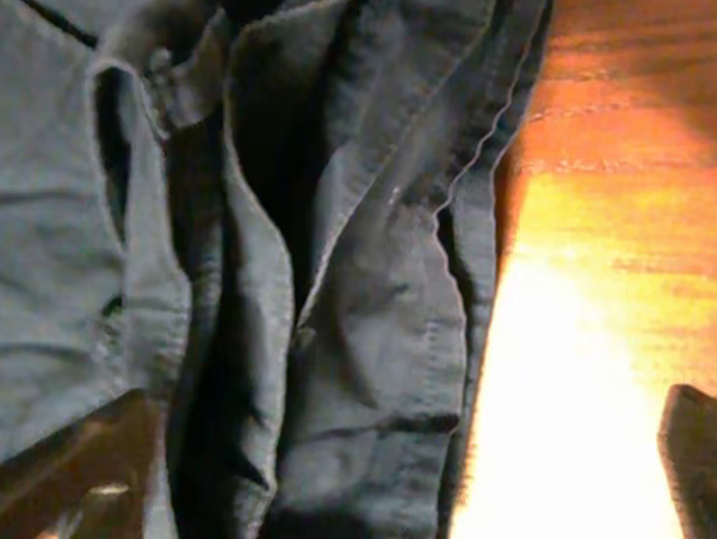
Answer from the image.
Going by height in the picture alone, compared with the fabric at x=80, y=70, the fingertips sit lower.
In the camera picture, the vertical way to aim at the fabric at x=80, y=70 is up.
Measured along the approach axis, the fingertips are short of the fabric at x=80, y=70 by 16.4 centimetres.
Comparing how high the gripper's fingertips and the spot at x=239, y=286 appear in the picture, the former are lower.
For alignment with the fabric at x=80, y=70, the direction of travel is left.
